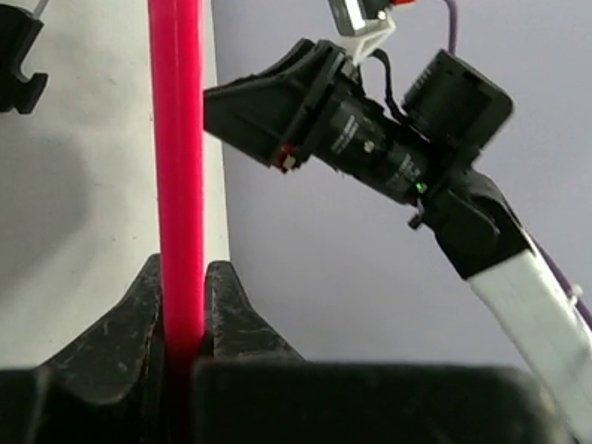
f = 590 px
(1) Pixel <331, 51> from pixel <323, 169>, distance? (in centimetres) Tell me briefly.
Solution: Straight-line distance, pixel <331, 51> to pixel <323, 169>: 44.7 centimetres.
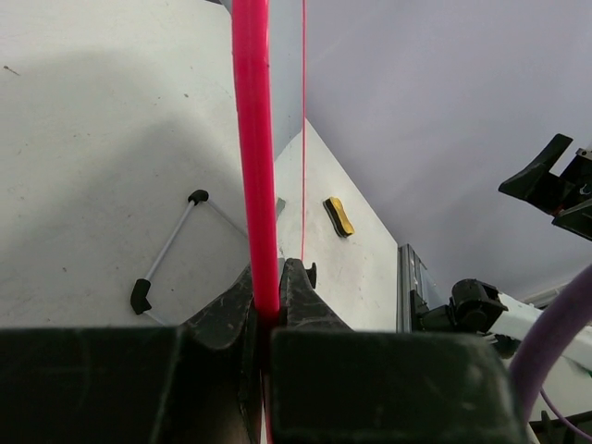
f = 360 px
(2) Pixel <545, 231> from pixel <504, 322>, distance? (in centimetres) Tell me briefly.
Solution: Straight-line distance, pixel <545, 231> to pixel <504, 322>: 35.0 centimetres.
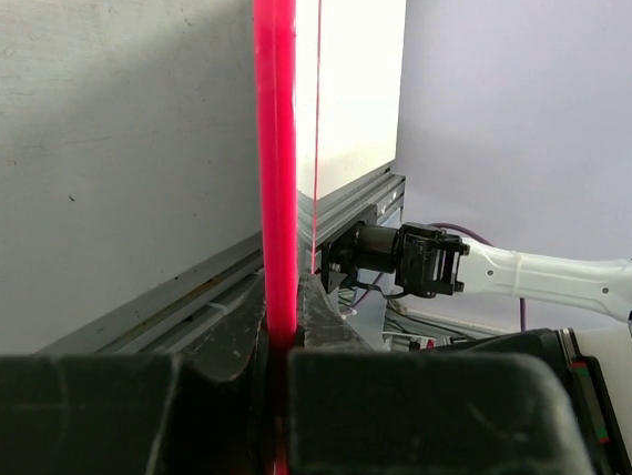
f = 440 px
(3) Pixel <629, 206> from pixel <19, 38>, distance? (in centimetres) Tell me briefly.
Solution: Straight-line distance, pixel <629, 206> to pixel <19, 38>: 83.2 centimetres.
